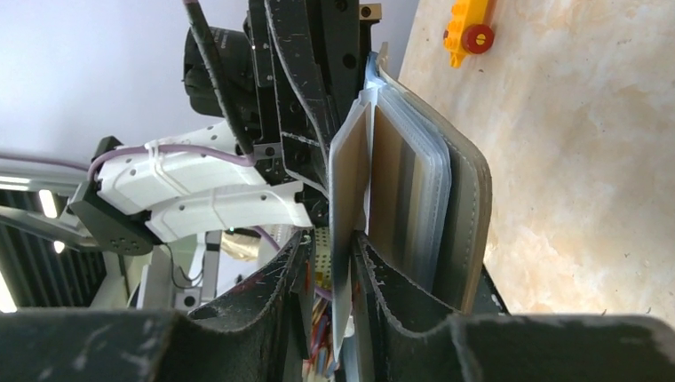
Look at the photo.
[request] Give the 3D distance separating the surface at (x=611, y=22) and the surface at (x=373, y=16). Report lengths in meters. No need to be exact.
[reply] About 0.15 m.
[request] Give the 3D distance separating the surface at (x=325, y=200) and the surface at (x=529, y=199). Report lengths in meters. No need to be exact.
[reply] About 0.21 m.
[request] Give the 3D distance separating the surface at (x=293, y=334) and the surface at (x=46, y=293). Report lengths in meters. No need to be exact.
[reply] About 4.30 m.
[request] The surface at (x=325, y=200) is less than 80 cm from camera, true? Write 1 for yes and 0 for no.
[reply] 1
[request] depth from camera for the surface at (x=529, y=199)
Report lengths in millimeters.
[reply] I'd say 292 mm.
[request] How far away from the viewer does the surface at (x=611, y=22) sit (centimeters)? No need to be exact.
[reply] Depth: 23 cm.
